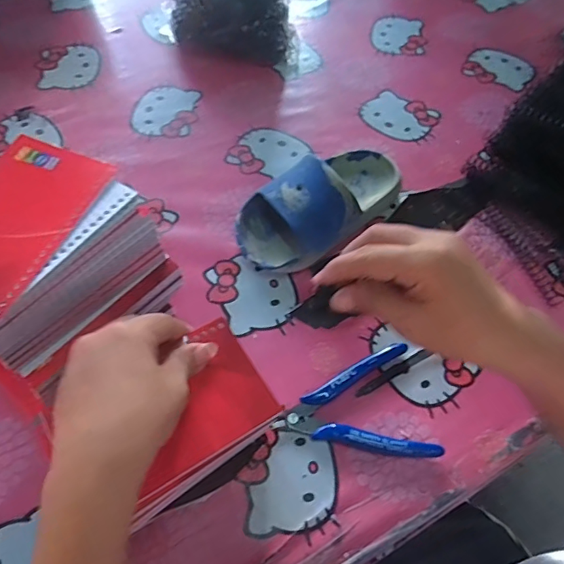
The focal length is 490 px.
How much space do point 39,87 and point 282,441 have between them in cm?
47.1

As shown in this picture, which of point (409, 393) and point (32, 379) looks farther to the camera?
point (409, 393)

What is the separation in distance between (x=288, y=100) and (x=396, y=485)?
0.422 metres

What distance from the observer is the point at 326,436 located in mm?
362

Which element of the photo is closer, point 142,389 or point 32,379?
point 142,389

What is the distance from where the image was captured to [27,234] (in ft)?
1.017

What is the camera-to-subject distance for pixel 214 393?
316 millimetres

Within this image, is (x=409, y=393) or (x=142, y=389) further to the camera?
(x=409, y=393)

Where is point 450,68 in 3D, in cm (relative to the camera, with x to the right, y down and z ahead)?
(20.6, -26.1, 60.0)

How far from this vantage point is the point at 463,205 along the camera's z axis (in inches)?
18.96

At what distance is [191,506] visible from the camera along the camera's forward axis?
33.5 cm

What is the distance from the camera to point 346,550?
0.323 meters

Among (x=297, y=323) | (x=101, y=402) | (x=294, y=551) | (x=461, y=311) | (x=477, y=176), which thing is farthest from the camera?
(x=477, y=176)

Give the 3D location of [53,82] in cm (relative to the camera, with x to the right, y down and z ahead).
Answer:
(-25.9, -22.6, 55.6)

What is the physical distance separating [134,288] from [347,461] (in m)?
0.200

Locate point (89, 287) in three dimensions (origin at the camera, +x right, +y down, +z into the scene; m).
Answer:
(-0.130, 0.004, 0.329)

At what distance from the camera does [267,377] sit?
38.7 centimetres

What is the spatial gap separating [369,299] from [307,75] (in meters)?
0.377

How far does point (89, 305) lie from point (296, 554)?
21.9 cm

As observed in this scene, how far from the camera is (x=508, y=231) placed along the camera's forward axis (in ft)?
1.523

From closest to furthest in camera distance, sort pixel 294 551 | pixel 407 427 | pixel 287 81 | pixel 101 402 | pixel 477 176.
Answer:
pixel 101 402, pixel 294 551, pixel 407 427, pixel 477 176, pixel 287 81

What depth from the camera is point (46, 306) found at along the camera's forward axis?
0.308 metres

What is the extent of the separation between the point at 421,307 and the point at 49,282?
22.5 cm
